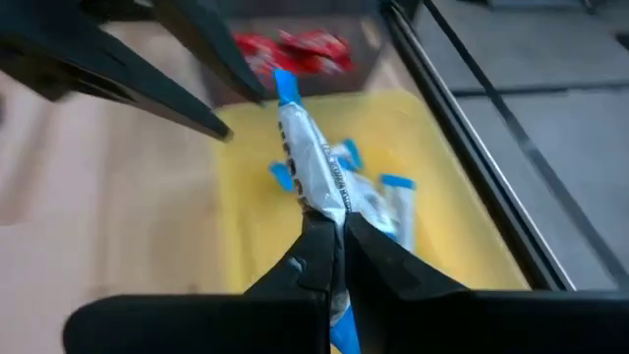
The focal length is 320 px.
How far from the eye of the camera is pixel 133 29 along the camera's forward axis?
41.1 centimetres

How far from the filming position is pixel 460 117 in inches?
14.32

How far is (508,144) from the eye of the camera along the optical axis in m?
1.567

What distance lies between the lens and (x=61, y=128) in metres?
0.314

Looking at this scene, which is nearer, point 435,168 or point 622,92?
point 435,168

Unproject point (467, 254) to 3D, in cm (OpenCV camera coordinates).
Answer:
(12.9, 6.6, 26.5)

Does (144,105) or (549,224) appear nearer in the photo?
(144,105)

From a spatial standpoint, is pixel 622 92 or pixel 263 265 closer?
pixel 263 265

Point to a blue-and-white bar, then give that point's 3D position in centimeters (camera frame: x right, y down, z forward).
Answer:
(305, 156), at (-0.3, -0.6, 11.2)

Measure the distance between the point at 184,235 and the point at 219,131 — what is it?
0.562 ft

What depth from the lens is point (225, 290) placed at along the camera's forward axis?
248 millimetres

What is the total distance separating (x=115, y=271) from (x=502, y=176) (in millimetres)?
361

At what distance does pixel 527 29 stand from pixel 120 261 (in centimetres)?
275.2

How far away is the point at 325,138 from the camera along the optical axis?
12.63 inches

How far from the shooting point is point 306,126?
0.118 meters

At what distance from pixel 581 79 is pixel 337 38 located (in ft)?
7.367

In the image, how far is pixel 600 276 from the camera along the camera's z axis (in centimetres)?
122.2

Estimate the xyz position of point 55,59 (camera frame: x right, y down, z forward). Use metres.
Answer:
(-0.087, -0.039, 0.107)
